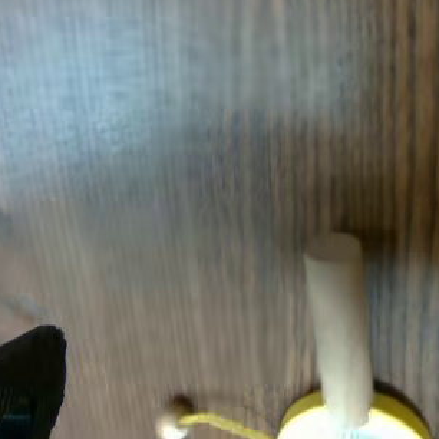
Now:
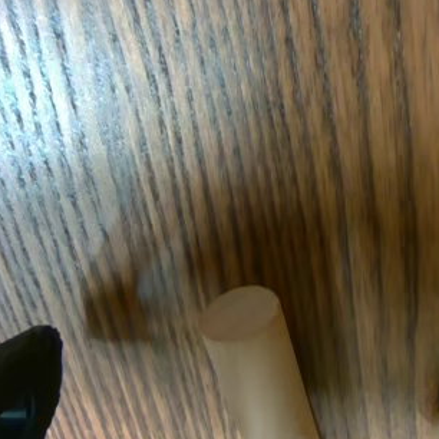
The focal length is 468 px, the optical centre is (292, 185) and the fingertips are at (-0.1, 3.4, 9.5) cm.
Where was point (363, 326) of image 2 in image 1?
[413, 276]
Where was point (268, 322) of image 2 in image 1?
[353, 256]
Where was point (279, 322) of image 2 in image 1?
[360, 257]
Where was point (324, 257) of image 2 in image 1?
[393, 220]
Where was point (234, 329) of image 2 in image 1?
[330, 256]
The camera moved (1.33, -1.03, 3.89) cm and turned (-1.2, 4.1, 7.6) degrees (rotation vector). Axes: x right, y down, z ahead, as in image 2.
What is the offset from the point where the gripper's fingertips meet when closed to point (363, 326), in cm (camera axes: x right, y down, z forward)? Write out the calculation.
In image 1: (413, 276)
Lens distortion: small
Corrected for the turn = (413, 276) rotated by (1.2, -4.1, -7.6) degrees = (388, 250)
Parallax in y = 250 - 326 = -76 px
Pixels from centre = 250 - 185 = 65 px
Depth = (focal length * move down - pixels from centre * move ahead) / parallax = (468 * (-1.03) - 65 * 3.89) / (-76) = (-482.04 - 252.85) / (-76) = -734.89 / (-76) = 9.7 cm
Right of the camera = (x - centre x) * depth / focal length = (363 - 292) * 9.7 / 468 = 1.5 cm
Down from the camera = (y - centre y) * depth / focal length = (326 - 185) * 9.7 / 468 = 2.9 cm
Offset = (right, down, depth) - fingertips = (1.5, 2.9, 9.7) - (-0.1, 3.4, 9.5) = (1.6, -0.5, 0.2) cm
If I closed now, would that point be between the fingertips? yes
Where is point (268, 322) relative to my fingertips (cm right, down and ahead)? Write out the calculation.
In image 1: (353, 256)
Lens distortion: small
Corrected for the turn = (353, 256) rotated by (1.2, -4.1, -7.6) degrees = (327, 239)
Parallax in y = 239 - 322 = -83 px
Pixels from centre = 239 - 185 = 54 px
Depth = (focal length * move down - pixels from centre * move ahead) / parallax = (468 * (-1.03) - 54 * 3.89) / (-83) = (-482.04 - 210.06) / (-83) = -692.1 / (-83) = 8.3 cm
Right of the camera = (x - centre x) * depth / focal length = (268 - 292) * 8.3 / 468 = -0.4 cm
Down from the camera = (y - centre y) * depth / focal length = (322 - 185) * 8.3 / 468 = 2.4 cm
Offset = (right, down, depth) - fingertips = (-0.4, 2.4, 8.3) - (-0.1, 3.4, 9.5) = (-0.3, -1.0, -1.2) cm
If I closed now, would that point be between the fingertips? maybe
